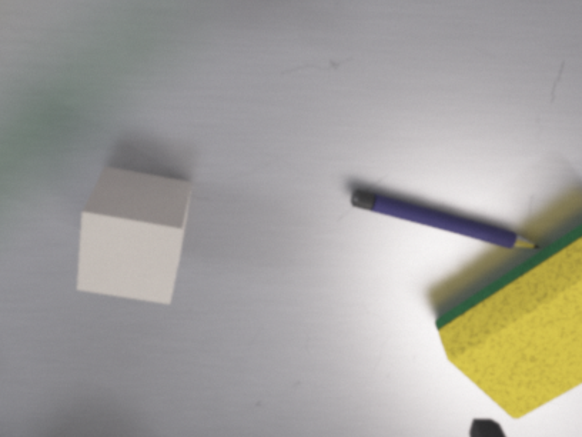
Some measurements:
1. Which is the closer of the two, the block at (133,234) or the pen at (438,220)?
block
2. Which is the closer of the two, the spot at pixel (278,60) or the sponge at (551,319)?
spot at pixel (278,60)
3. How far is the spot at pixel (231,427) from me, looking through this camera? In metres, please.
0.323
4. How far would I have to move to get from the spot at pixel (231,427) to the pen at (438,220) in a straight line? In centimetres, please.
16.1
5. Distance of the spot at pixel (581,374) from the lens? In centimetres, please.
27.4
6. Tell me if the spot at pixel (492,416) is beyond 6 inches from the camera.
Yes.
